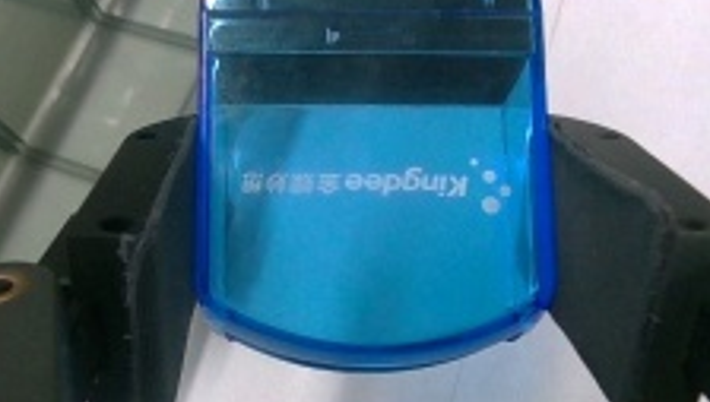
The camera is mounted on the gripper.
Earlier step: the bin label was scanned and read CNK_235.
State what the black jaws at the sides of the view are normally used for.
They are used to grip and hold objects.
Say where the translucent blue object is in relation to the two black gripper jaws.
Between the two jaws
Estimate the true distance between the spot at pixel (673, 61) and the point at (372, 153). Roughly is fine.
13 cm
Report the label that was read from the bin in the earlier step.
The bin label read CNK_235.
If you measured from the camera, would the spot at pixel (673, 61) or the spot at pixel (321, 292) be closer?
the spot at pixel (321, 292)
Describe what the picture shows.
A translucent blue plastic case with upside-down white Kingdee lettering sits between two black gripper jaws above a pale surface.
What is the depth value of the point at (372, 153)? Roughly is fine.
10 cm
